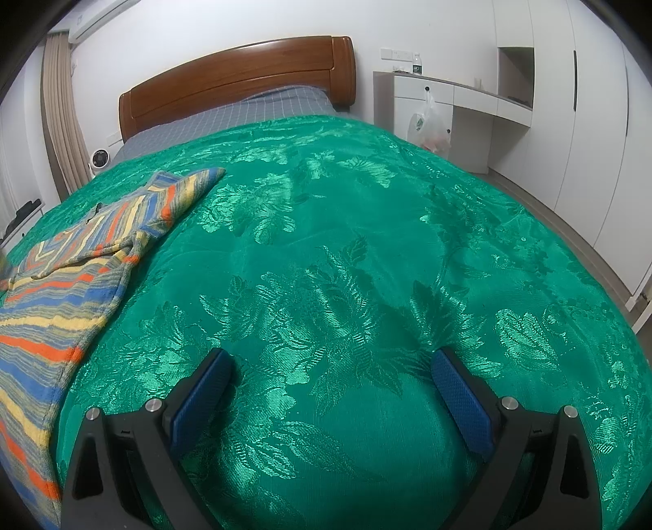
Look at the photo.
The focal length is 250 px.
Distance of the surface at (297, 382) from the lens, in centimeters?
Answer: 8.7 cm
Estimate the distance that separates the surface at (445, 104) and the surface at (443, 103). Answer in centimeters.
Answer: 0.8 cm
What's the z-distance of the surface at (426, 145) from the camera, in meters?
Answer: 1.185 m
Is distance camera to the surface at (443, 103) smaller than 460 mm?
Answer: No
